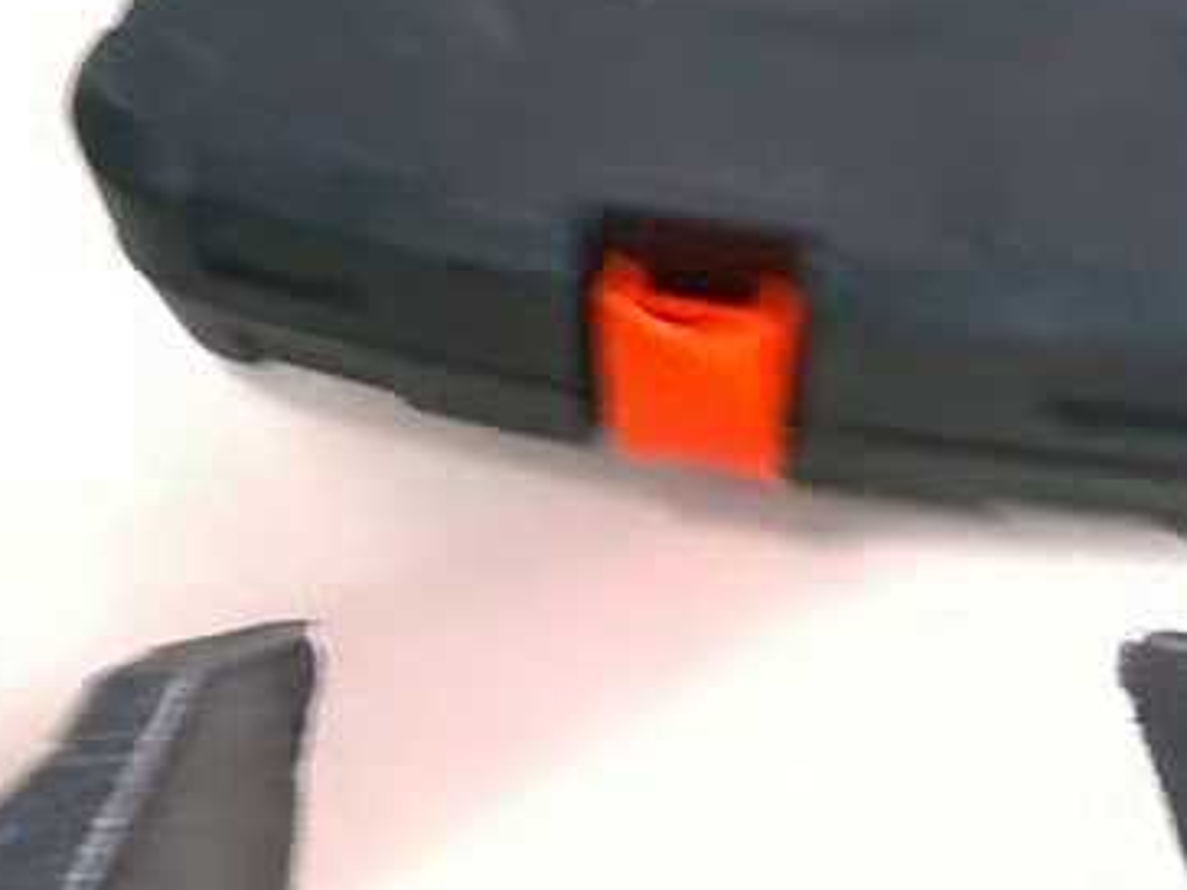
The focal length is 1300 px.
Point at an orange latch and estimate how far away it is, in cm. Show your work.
Pixel: (696, 373)
Edge pixels: (598, 353), (795, 381)
Size in pixels = √((795 - 598)² + (381 - 353)²) = 199 px
True size ≈ 3.2 cm
Depth = focal length × true size / size in pixels = 1300 × 3.2 / 199 = 20.9 cm
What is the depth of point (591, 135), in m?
0.207
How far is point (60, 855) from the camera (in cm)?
6.6
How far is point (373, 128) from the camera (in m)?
0.212
